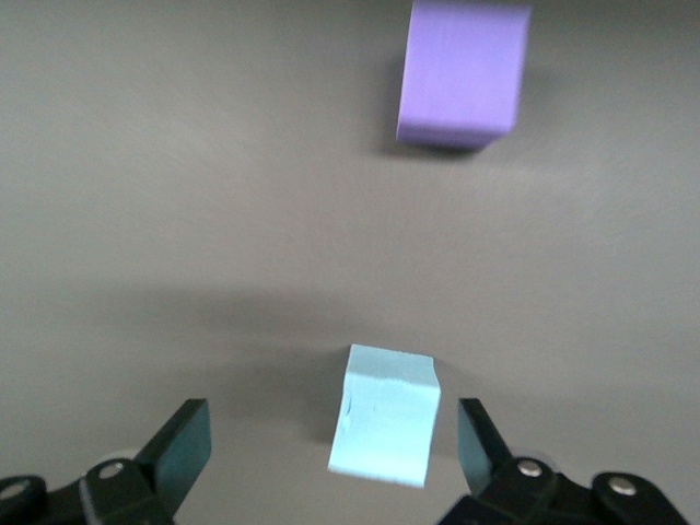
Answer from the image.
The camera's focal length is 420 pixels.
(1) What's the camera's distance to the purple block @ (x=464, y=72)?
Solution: 24 centimeters from the camera.
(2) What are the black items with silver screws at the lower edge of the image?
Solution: The jaws of a gripper
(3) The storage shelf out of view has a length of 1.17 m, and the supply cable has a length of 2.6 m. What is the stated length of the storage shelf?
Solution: The stated length of the storage shelf is 1.17 m.
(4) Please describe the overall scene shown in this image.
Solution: The image shows a plain grey surface holding a purple block near the top and a light blue block lower down. Two black gripper jaws extend into view from the bottom corners, with the light blue block situated between them. Soft shadows fall across the surface.
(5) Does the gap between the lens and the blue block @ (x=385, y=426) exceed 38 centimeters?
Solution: No
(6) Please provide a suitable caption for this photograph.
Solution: Two coloured blocks rest on a plain grey surface in front of a black gripper.
